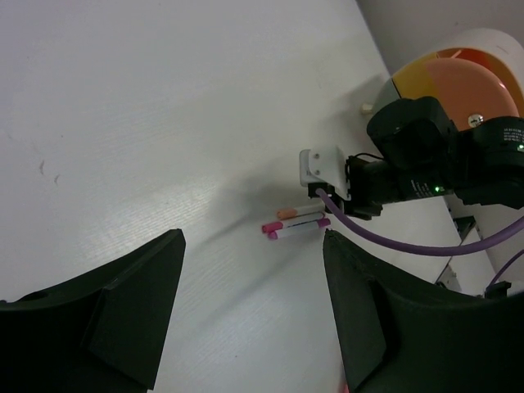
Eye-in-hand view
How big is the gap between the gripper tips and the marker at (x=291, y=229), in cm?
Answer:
Approx. 33.5 centimeters
